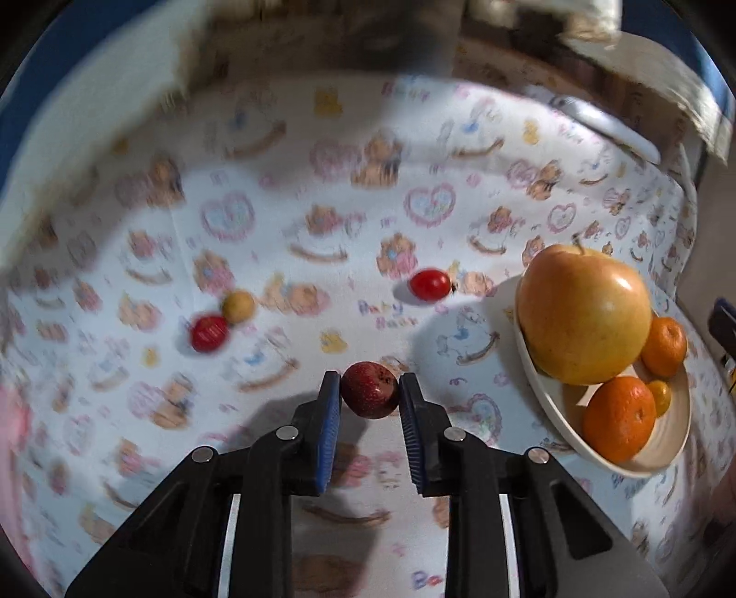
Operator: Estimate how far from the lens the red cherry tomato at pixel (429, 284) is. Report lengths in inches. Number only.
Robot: 7.4
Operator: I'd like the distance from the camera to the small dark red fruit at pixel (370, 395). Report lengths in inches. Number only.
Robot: 4.3
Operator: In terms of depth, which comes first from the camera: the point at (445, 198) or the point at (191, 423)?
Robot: point at (191, 423)
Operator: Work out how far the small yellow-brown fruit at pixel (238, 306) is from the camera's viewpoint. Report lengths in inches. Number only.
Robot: 6.6
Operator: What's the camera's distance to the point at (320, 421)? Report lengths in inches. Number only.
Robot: 3.4
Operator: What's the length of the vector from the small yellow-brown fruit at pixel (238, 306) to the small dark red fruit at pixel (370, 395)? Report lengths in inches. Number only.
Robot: 4.3
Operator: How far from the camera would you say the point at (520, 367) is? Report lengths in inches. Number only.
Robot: 6.3
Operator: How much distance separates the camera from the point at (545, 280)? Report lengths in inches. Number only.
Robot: 4.8
